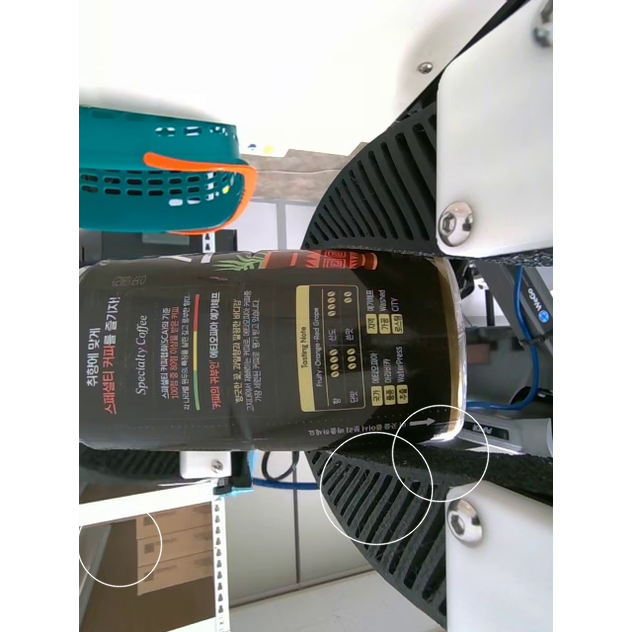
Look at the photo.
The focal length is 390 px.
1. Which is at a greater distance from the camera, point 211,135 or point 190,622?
point 190,622
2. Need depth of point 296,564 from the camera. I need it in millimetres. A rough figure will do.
~2898 mm
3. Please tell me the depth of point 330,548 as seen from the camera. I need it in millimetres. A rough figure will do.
~3036 mm
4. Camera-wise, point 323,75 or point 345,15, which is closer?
point 345,15
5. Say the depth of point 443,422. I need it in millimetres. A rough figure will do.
~96 mm
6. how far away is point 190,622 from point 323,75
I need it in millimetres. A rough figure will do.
~1299 mm
